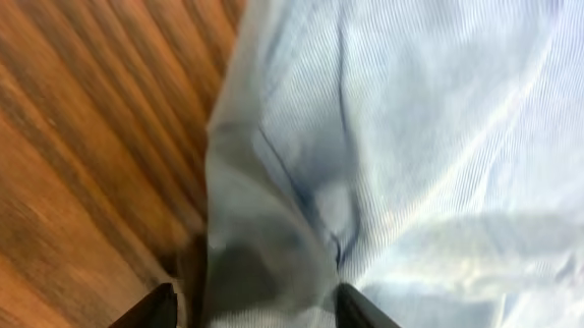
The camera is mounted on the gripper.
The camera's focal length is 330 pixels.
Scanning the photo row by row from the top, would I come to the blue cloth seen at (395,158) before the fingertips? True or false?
True.
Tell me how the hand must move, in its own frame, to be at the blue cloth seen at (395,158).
Shift 42mm to the right, 35mm up and 22mm forward.
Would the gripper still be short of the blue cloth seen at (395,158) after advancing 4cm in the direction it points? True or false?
false
